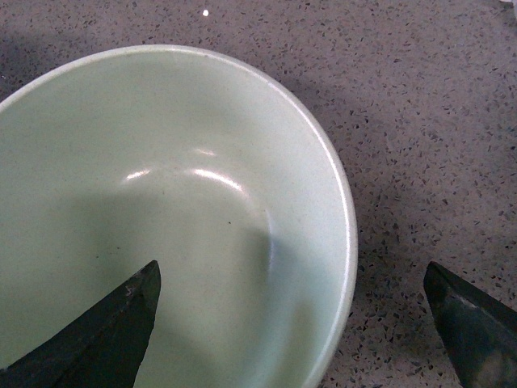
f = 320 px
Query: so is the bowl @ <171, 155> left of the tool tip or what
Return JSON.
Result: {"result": true}
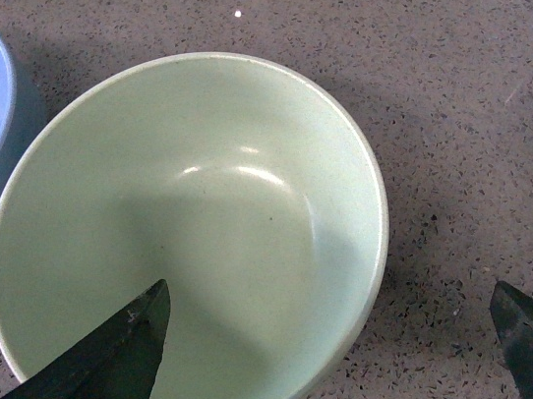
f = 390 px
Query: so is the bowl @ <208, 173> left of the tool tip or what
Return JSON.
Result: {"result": true}
